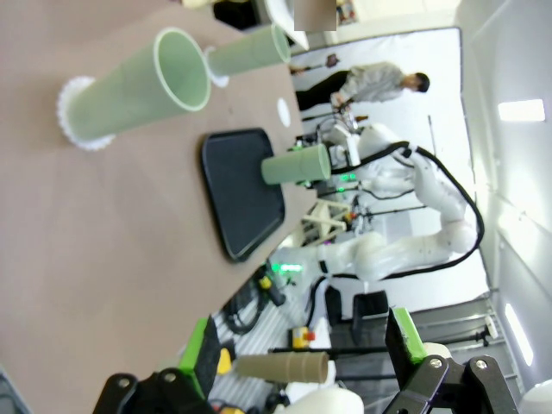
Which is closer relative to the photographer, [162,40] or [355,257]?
[162,40]

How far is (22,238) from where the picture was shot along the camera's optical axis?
237mm

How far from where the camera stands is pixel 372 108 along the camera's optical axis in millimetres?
3036

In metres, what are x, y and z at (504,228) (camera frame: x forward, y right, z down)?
(3.200, 2.770, 0.067)

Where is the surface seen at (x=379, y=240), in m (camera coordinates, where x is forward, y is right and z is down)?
(1.116, 0.362, 0.061)

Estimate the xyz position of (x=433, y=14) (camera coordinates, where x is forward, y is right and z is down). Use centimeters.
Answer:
(318.8, 205.3, -282.7)

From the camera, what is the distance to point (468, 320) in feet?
12.92

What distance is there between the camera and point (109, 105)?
0.26 metres

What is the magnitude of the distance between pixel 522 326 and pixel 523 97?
97.79 inches

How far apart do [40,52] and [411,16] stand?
447.1cm

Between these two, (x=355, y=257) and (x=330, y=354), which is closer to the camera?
(x=330, y=354)

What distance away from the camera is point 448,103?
2.84 metres

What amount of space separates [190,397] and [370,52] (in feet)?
10.99

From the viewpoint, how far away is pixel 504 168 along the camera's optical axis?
114.64 inches

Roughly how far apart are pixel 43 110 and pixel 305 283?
1065 mm

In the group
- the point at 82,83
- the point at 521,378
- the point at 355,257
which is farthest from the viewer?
the point at 521,378

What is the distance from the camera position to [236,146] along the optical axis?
0.69 m

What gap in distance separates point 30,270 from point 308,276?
1.01 metres

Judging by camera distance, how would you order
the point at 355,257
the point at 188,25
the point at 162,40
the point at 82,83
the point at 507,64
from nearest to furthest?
the point at 162,40, the point at 82,83, the point at 188,25, the point at 355,257, the point at 507,64

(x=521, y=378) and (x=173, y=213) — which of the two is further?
(x=521, y=378)

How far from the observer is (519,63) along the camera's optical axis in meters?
1.92

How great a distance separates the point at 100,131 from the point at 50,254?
146 millimetres

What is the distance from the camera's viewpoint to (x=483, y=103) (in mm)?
3109
